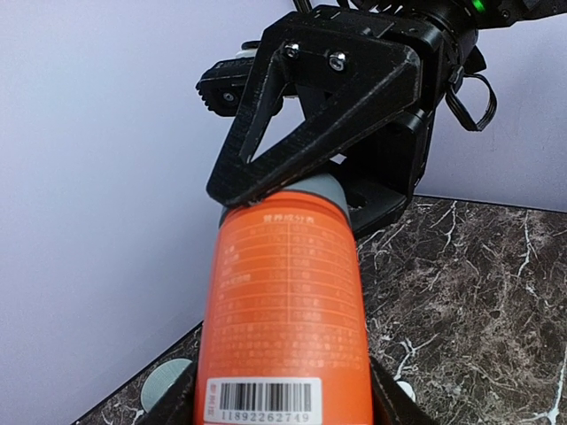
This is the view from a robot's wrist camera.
depth reading for point (497, 124) - 51.3 centimetres
point (33, 331) depth from viewpoint - 39.2 centimetres
which nearer point (234, 253) vs point (155, 155) - Point (234, 253)
point (191, 159) depth value - 56.5 centimetres
point (138, 180) ↔ point (100, 108) distance - 14.7 centimetres
depth of point (138, 180) - 50.4 centimetres
viewer distance to point (100, 108) - 44.2 centimetres
